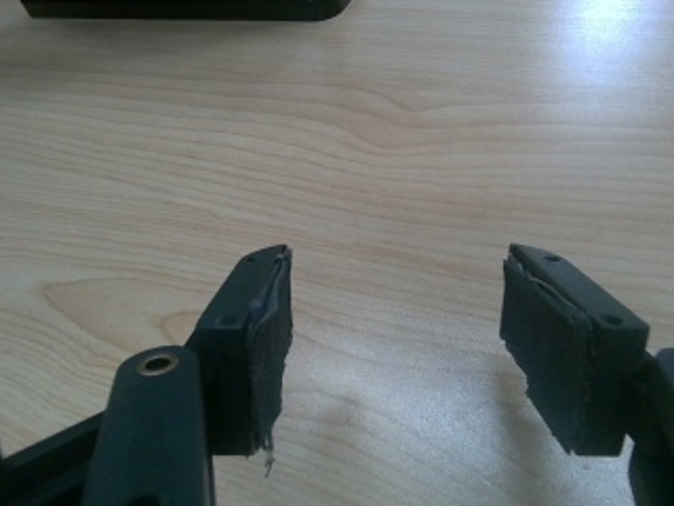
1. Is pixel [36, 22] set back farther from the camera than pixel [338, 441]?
Yes.
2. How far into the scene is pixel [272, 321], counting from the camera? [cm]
8.3 centimeters.
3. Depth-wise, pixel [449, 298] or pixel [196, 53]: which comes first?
Pixel [449, 298].
